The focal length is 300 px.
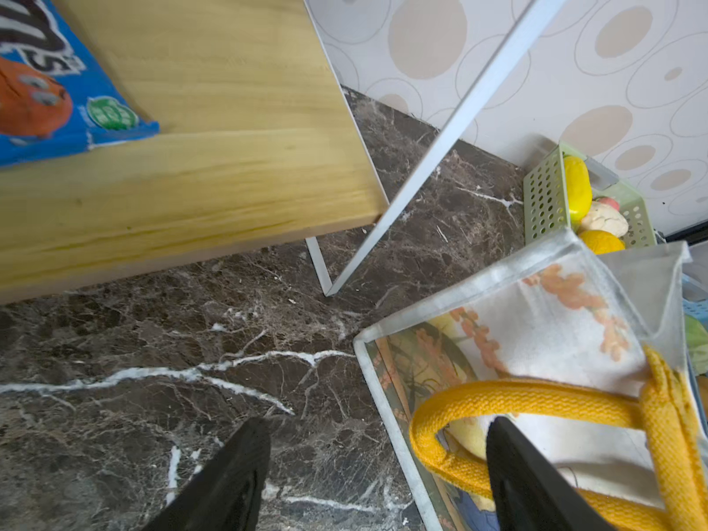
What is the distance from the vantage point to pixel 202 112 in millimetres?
163

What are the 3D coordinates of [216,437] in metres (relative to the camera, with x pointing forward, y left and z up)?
(0.252, 0.111, -0.132)

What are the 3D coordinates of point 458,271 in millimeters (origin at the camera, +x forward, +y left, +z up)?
(398, -144, -8)

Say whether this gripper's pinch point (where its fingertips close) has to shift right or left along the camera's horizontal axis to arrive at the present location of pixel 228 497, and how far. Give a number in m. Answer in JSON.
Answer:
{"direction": "left", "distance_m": 0.036}

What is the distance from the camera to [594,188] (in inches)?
19.51

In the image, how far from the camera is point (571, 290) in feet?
0.419

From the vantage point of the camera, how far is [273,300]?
0.999 feet

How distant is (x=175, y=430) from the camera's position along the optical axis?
24.5 centimetres

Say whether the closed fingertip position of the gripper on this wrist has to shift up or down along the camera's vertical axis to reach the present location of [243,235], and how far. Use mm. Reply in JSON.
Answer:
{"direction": "up", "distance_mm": 64}

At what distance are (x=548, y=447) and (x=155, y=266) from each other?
8.02 inches

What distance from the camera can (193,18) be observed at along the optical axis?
183 millimetres

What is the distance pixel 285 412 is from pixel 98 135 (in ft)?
0.751

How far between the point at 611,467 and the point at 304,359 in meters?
0.236

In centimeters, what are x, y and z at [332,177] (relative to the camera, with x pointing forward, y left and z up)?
(17.6, 1.2, 4.8)

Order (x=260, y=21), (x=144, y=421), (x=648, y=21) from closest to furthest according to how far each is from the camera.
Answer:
(x=260, y=21)
(x=144, y=421)
(x=648, y=21)

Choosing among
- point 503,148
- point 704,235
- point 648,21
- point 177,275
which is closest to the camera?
point 177,275

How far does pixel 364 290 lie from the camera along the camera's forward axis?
34.0 cm

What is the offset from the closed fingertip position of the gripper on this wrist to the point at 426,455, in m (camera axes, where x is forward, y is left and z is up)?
(0.061, -0.032, -0.043)

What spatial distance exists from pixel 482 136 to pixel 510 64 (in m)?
0.479

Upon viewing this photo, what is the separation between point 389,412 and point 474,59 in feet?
1.481

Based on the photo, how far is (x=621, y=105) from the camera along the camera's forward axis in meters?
0.434

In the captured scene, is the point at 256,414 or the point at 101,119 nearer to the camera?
the point at 101,119

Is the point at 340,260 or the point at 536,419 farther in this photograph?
the point at 340,260

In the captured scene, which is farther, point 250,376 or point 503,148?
point 503,148

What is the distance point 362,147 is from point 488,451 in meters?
0.166

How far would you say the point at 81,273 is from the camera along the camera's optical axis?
0.122 meters

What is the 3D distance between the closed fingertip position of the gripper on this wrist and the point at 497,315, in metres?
0.097
